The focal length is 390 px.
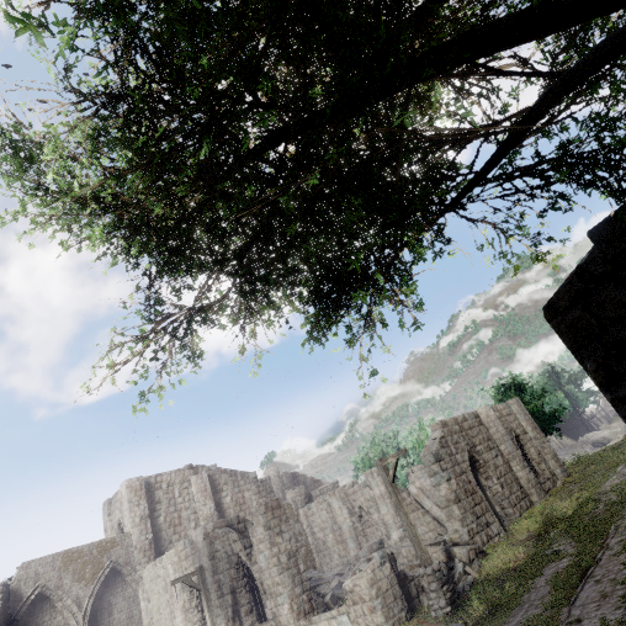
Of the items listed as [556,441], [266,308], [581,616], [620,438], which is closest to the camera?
[266,308]

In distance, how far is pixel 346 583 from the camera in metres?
13.6

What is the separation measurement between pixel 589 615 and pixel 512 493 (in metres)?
15.1

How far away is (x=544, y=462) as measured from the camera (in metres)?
26.1

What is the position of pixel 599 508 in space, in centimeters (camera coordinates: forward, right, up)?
(1549, 1106, -755)

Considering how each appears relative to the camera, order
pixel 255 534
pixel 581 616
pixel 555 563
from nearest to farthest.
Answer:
pixel 581 616 → pixel 555 563 → pixel 255 534

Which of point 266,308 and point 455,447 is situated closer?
point 266,308

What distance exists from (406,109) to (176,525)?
33.5 metres

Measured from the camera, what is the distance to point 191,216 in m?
4.08

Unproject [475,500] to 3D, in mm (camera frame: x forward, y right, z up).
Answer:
(19320, 7825, -9099)

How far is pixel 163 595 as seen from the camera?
23.8 meters

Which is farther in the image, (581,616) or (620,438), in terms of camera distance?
(620,438)

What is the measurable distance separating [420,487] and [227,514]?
1570 centimetres

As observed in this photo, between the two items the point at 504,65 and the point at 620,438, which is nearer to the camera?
the point at 504,65

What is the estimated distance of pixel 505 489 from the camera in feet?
70.7

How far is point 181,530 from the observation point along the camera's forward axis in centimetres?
2942

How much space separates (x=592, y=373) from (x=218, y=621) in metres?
21.6

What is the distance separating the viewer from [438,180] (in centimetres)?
363

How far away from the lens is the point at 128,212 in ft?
14.7

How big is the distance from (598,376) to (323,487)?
127ft

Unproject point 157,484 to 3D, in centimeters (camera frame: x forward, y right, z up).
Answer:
(3024, -1195, -1315)

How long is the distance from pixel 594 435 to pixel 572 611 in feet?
201

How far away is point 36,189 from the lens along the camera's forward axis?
389 centimetres
